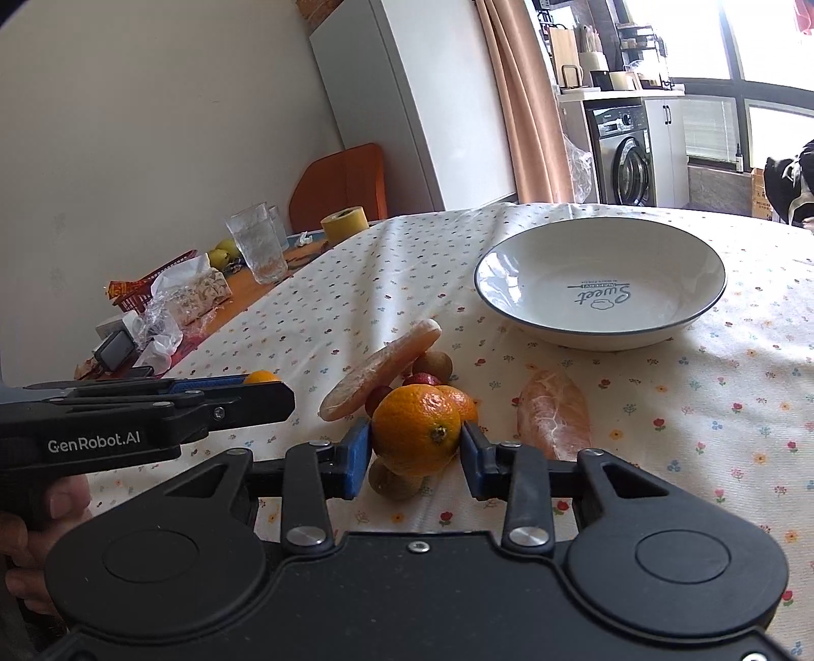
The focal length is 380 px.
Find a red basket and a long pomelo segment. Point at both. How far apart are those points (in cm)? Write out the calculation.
Red basket: at (134, 300), depth ≈ 62.5 cm
Long pomelo segment: at (381, 377), depth ≈ 23.1 cm
Offset across the image ≈ 57.6 cm
Depth offset = 62.5 - 23.1 = 39.4 cm
Total distance = sqrt(offset across the image^2 + depth offset^2) = sqrt(57.6^2 + 39.4^2) = 69.8 cm
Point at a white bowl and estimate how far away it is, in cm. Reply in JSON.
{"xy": [489, 290], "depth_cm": 28.3}
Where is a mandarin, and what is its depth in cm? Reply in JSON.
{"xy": [416, 429], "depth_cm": 12.3}
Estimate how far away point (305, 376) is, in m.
0.315
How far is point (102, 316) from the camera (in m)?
0.992
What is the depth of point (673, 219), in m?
0.391
